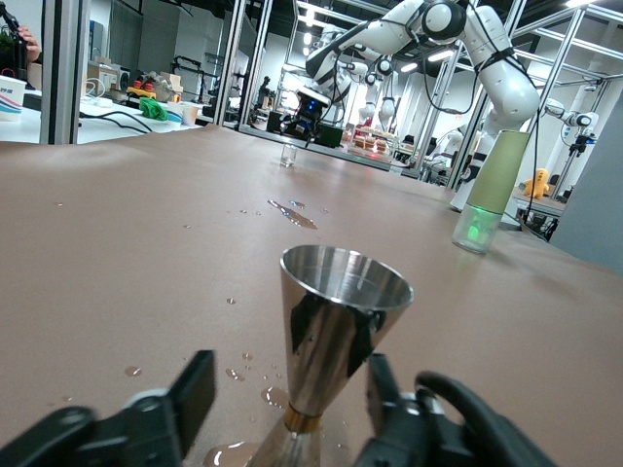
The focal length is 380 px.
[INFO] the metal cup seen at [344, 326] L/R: Right.
